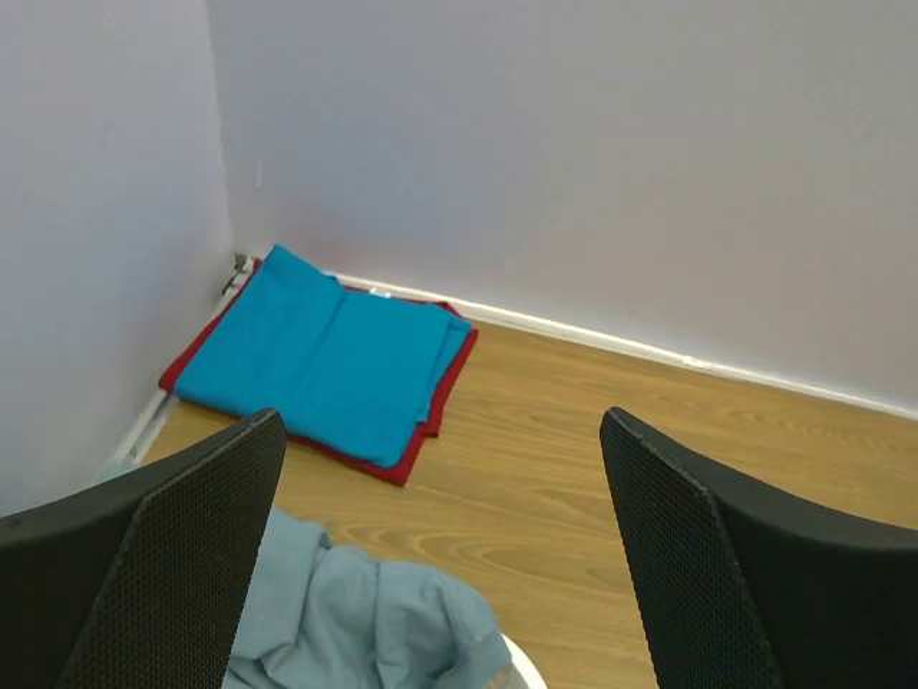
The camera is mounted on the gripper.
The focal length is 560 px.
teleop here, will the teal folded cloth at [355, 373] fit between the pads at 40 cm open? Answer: Yes.
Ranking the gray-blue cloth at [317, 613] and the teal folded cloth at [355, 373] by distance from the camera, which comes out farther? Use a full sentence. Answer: Of the gray-blue cloth at [317, 613] and the teal folded cloth at [355, 373], the one with the larger depth is the teal folded cloth.
